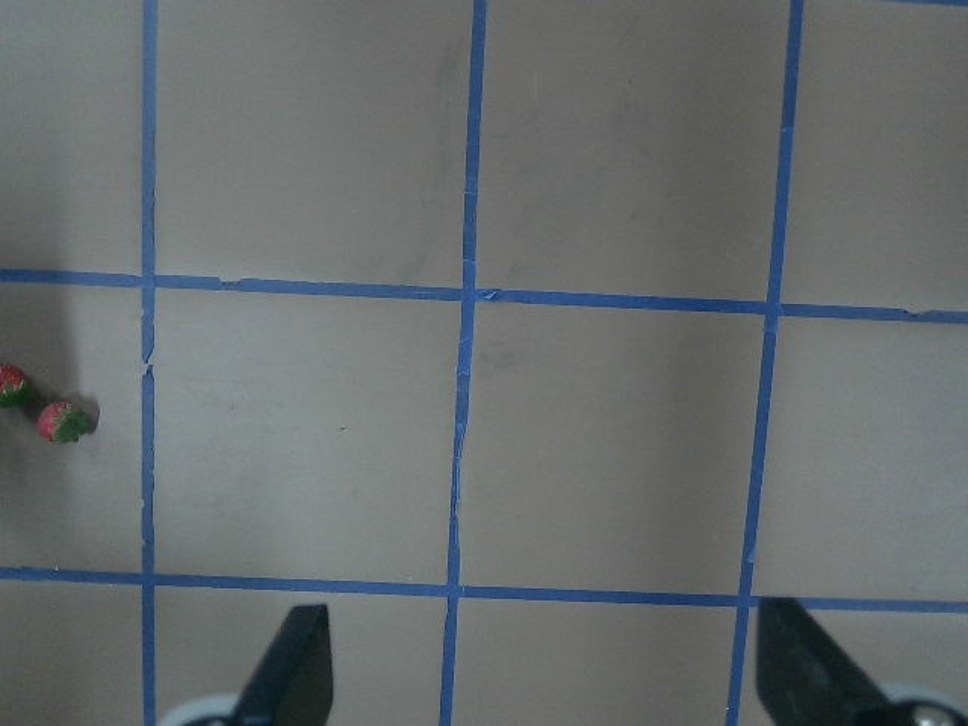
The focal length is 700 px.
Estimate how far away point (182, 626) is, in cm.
56.3
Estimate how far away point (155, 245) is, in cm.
53.1
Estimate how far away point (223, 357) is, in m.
0.54
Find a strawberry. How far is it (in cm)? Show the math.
Location: (62, 422)
Endpoints: (65, 403), (65, 442)
Span in pixels = 442 - 403 = 39 px
Actual span: about 2.9 cm
Depth = focal length * actual span / span in pixels = 700 * 2.9 / 39 = 52.1 cm
